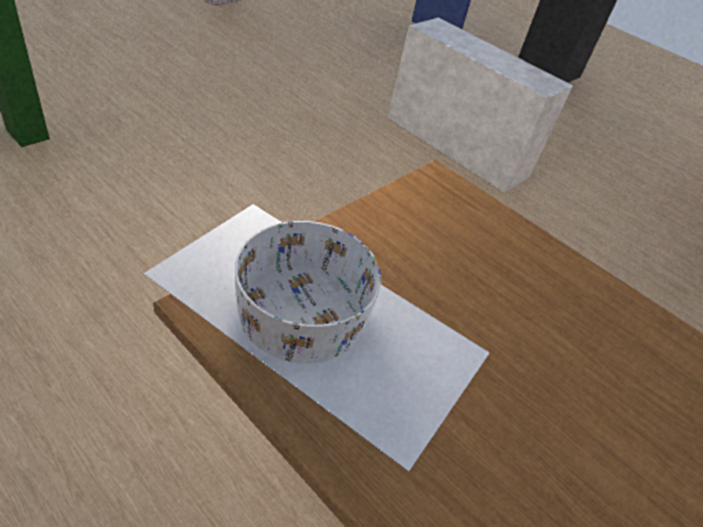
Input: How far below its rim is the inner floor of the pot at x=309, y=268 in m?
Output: 0.096
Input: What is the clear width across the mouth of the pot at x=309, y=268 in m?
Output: 0.215
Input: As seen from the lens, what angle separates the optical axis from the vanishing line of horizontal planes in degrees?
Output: 44
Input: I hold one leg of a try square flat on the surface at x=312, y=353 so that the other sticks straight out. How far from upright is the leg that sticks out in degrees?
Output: 84
